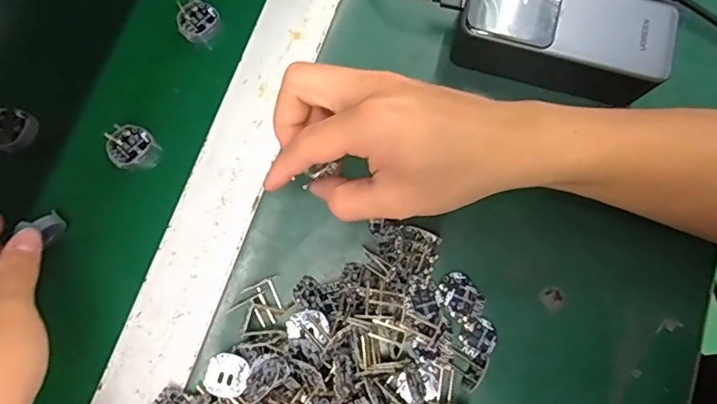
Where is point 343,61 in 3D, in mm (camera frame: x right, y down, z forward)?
(-10, -101, 360)

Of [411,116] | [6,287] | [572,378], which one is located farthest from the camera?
[572,378]

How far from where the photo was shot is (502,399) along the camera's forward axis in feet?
1.062

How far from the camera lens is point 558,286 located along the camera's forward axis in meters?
0.330

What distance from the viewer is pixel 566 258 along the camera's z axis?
32.9 centimetres

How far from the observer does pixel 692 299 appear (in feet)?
1.067

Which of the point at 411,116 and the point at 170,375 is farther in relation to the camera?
the point at 170,375

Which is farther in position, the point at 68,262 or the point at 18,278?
the point at 68,262

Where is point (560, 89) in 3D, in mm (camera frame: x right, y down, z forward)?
(138, -77, 339)

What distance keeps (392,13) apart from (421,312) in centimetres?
20.5

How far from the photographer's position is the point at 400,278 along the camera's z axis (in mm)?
327

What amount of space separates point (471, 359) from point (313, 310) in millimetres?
102

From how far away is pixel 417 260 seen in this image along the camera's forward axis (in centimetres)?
33.1

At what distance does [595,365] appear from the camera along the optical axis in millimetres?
324

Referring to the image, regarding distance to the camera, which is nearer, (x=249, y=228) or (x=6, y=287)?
(x=6, y=287)

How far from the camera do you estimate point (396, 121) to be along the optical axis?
0.236 metres

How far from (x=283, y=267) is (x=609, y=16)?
0.846ft

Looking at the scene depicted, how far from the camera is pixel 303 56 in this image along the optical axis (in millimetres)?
353

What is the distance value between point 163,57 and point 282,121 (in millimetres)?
147

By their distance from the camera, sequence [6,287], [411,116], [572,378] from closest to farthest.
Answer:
[411,116] → [6,287] → [572,378]

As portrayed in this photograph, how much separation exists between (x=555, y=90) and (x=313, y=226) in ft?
0.619

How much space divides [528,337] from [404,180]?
0.148 meters

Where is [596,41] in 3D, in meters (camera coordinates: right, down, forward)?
(0.145, -0.098, 0.300)
